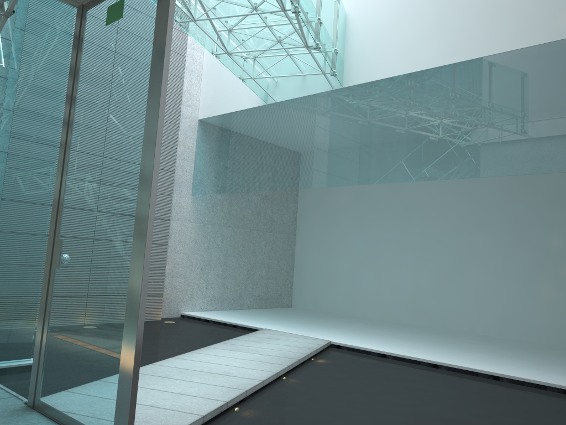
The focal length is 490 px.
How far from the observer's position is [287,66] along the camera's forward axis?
5.55m

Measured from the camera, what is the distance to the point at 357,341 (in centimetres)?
503

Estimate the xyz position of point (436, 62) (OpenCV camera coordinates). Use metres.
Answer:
(1.44, -1.25, 4.59)

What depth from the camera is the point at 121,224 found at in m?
2.05

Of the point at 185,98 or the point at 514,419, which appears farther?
the point at 185,98

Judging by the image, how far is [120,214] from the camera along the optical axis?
2.07 m

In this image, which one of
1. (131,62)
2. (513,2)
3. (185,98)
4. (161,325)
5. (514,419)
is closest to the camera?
(131,62)

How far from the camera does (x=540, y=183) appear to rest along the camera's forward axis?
597 cm

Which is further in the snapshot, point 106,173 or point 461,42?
point 461,42

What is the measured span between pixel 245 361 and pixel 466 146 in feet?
8.52

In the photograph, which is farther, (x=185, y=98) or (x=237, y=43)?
(x=185, y=98)

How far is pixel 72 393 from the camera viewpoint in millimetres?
2115

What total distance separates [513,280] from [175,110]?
4.75m

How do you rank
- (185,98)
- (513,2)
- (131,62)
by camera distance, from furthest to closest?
(185,98), (513,2), (131,62)

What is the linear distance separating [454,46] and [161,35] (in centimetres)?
329

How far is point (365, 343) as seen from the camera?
16.1 ft

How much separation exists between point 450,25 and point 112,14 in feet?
10.8

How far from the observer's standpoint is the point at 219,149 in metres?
6.48

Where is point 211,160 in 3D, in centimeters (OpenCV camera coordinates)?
(-95, -47, 655)

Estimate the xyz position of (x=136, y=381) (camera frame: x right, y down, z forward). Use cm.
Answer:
(-55, 70, 185)

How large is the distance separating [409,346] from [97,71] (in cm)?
392

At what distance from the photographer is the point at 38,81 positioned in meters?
2.87

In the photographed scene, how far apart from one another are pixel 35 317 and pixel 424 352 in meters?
3.47
